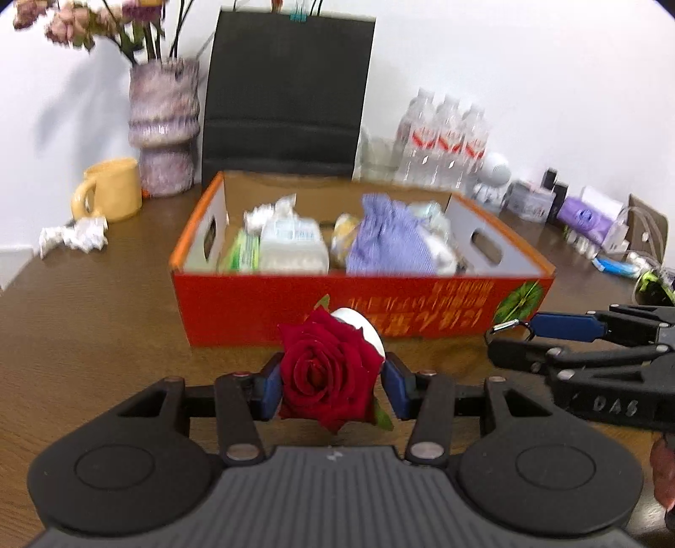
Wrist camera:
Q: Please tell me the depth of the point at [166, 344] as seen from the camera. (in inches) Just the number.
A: 8.6
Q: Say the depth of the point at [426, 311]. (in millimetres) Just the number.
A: 237
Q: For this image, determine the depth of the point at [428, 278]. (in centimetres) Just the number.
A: 21.5
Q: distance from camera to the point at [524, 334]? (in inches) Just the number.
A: 11.1
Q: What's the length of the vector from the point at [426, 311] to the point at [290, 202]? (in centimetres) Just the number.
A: 19.1
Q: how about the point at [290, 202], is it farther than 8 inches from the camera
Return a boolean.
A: True
